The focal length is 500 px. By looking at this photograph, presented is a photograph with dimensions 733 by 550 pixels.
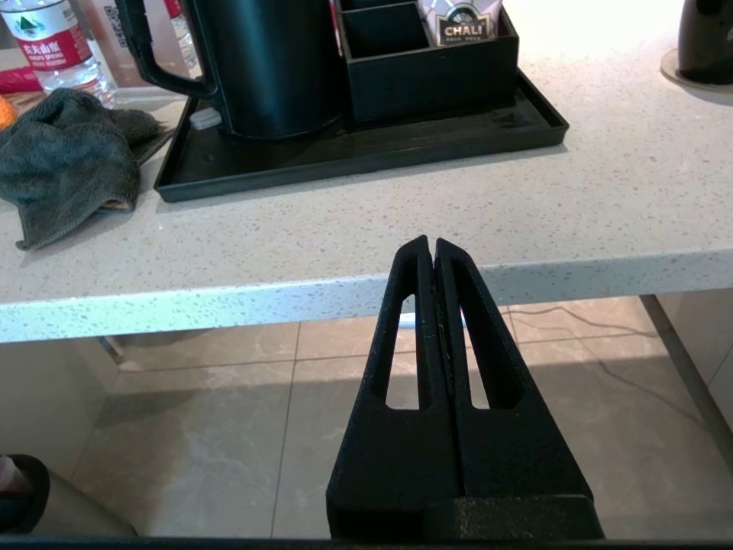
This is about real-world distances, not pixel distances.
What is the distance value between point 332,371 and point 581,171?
104.1 cm

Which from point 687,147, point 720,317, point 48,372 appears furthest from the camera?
point 48,372

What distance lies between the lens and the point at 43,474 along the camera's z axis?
2.879ft

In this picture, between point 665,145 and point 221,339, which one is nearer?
point 665,145

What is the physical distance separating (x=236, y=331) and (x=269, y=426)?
1.140 feet

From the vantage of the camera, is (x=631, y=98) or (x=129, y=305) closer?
(x=129, y=305)

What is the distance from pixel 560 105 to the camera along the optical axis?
48.2 centimetres

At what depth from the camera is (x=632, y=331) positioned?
4.192ft

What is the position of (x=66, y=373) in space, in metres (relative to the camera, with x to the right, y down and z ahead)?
(-0.743, 0.243, 1.242)

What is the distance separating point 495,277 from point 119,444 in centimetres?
124.1

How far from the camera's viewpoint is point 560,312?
1.349 metres

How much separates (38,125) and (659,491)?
1.215 m

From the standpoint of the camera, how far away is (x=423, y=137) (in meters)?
0.462

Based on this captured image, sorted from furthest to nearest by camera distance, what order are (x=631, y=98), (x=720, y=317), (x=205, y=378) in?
(x=205, y=378)
(x=720, y=317)
(x=631, y=98)

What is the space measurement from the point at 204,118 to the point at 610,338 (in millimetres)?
1167

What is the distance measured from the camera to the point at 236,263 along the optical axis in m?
0.362

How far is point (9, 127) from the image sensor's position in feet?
1.507

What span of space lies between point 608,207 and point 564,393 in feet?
3.092

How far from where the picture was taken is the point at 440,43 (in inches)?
18.92

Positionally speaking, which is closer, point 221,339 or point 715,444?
point 715,444

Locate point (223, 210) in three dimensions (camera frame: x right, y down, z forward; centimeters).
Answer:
(-11.9, -5.4, 41.4)

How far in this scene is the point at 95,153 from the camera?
1.503 ft

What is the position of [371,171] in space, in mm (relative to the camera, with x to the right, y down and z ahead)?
(4, -91, 434)
